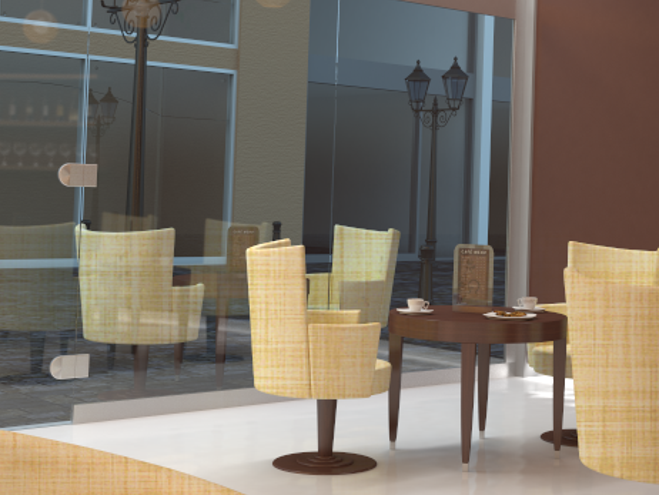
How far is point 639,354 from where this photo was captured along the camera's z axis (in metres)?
4.01

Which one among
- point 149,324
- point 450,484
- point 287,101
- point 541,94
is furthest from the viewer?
point 541,94

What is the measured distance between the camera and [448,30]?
8.33m

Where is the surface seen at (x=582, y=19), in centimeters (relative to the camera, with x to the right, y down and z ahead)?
(171, -154, 836)

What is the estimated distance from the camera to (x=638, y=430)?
4.05 m

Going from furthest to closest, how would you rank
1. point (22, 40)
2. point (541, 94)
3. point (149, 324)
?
point (541, 94)
point (149, 324)
point (22, 40)

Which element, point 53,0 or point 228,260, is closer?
point 53,0

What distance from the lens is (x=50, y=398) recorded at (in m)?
6.82

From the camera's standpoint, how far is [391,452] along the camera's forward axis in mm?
6231

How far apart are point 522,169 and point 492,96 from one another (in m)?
0.57

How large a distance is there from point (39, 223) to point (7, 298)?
1.34ft

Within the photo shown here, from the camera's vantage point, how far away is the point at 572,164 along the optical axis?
27.7 ft

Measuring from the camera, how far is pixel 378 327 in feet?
18.6

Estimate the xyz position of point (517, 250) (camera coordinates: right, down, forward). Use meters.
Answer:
(1.31, 0.02, 8.81)

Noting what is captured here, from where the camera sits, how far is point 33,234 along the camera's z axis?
22.0 feet

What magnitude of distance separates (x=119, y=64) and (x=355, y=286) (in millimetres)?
2072

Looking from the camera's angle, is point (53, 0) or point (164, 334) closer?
point (53, 0)

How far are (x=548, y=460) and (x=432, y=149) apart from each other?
2.80 metres

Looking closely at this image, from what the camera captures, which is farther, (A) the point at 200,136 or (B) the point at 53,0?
(A) the point at 200,136

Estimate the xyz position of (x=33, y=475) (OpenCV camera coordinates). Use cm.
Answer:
(-27, 21, 124)

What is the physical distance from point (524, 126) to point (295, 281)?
367 centimetres

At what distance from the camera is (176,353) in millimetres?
7241

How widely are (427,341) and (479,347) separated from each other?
5.88 ft
